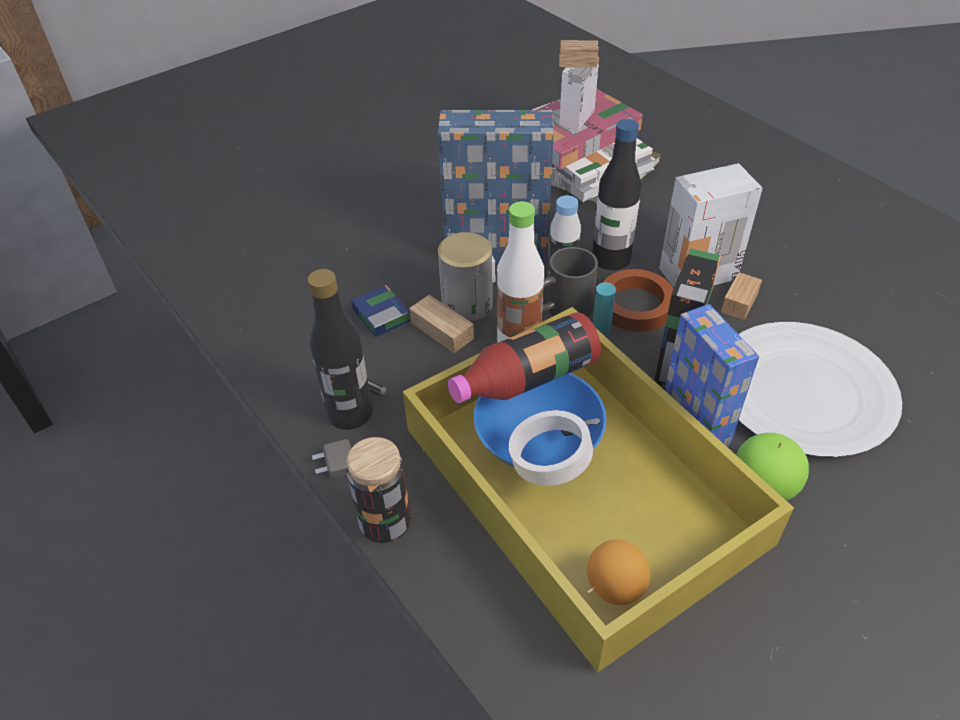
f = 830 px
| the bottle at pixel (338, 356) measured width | 0.058 metres |
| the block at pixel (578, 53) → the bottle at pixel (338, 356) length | 0.668 metres |
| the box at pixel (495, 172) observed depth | 1.159 metres |
